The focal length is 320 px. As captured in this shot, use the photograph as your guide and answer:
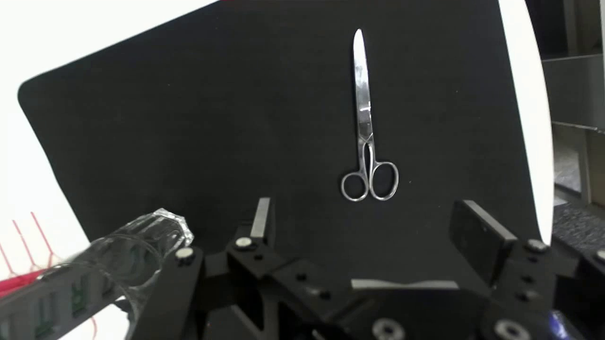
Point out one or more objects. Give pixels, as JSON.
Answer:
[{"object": "clear glass cup", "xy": [142, 250]}]

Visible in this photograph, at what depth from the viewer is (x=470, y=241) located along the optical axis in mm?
140

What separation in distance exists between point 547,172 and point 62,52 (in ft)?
1.49

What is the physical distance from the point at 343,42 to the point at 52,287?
281 millimetres

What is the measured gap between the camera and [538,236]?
0.31m

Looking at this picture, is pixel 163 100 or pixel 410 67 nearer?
pixel 410 67

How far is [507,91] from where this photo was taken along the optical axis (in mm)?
279

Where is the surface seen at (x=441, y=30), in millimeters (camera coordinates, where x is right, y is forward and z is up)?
(120, 271, 117)

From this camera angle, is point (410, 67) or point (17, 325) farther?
point (410, 67)

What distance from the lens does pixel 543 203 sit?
300mm

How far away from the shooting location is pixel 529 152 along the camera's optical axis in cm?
29.0

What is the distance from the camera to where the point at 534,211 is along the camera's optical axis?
11.92 inches

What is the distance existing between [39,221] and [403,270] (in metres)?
0.38

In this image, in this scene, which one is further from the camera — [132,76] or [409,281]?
[409,281]

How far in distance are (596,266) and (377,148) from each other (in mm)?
205

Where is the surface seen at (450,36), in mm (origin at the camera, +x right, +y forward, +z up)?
(128, 271, 112)

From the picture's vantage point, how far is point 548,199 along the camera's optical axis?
29.9cm

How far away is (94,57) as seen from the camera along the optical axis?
295 millimetres
